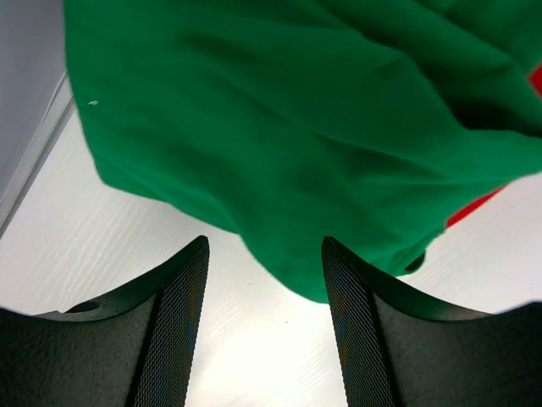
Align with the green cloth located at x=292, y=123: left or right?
right

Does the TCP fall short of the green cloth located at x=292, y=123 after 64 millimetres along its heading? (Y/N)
N

